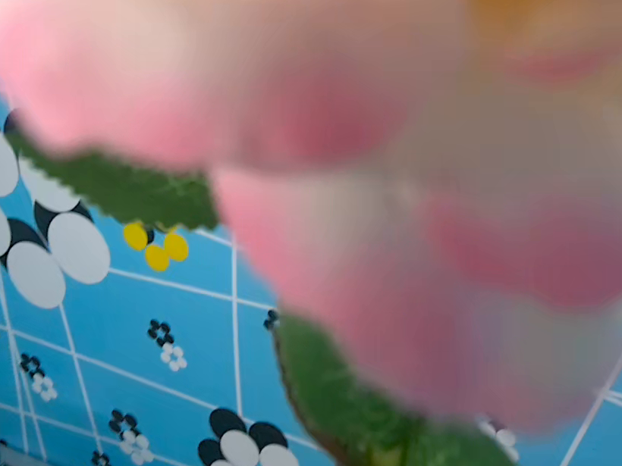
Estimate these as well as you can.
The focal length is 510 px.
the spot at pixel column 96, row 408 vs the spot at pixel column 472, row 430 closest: The spot at pixel column 472, row 430.
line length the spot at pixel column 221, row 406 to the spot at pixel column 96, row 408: 8.2 in.
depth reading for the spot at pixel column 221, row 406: 26.8 in.
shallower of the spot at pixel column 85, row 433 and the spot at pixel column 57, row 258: The spot at pixel column 57, row 258.
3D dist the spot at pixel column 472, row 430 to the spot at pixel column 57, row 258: 27.3 in.
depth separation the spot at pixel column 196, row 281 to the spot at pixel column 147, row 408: 4.6 in.
